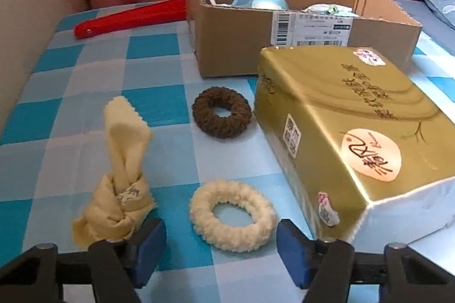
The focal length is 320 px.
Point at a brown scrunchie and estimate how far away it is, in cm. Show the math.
Position in the image: (217, 96)
Edges: (195, 99), (247, 125)
Apparent span = sqrt((247 - 195)^2 + (125 - 99)^2) = 58 px
Physical span: about 4.4 cm
Depth = focal length * physical span / apparent span = 320 * 4.4 / 58 = 24.3 cm
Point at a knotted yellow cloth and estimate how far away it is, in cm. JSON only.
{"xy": [122, 201], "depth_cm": 15.9}
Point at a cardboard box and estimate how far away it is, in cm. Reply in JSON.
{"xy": [376, 166], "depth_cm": 12.5}
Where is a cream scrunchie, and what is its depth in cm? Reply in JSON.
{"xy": [238, 239], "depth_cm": 15.7}
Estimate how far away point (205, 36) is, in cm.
24.5
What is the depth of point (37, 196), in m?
0.182
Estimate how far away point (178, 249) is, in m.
0.162
